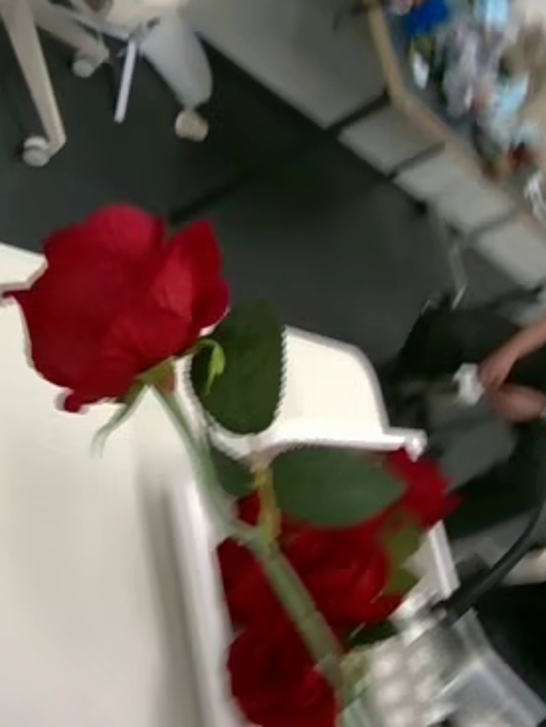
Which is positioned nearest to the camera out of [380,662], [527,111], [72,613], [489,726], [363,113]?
[489,726]

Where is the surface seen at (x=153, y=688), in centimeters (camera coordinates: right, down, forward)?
(-8.6, 23.3, 55.1)

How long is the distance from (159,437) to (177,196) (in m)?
1.609

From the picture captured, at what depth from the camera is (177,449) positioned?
2.160 ft

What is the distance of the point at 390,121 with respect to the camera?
324.9cm

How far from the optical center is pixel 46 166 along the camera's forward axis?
1.746 m

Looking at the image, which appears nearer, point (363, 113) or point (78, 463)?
point (78, 463)

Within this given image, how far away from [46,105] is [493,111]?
1.227 meters

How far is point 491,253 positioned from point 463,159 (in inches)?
96.53

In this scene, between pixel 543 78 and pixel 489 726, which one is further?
pixel 543 78

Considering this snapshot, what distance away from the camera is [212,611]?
0.572m

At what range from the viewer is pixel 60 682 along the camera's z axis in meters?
0.488

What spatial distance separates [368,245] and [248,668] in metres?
2.766

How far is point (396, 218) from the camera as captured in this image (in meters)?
3.569

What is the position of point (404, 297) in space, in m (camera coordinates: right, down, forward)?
(0.550, -0.281, 3.321)

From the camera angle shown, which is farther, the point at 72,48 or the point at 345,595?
the point at 72,48

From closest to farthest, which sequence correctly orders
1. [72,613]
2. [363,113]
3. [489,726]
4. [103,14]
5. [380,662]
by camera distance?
[489,726] < [72,613] < [380,662] < [103,14] < [363,113]

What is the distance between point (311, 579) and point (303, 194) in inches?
94.03

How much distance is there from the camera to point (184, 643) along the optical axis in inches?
23.23

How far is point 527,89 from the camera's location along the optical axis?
2464 millimetres

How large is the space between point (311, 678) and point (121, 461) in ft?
0.690

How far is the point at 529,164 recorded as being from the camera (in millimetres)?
2401

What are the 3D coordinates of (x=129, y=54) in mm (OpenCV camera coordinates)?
(-389, -840, 2059)
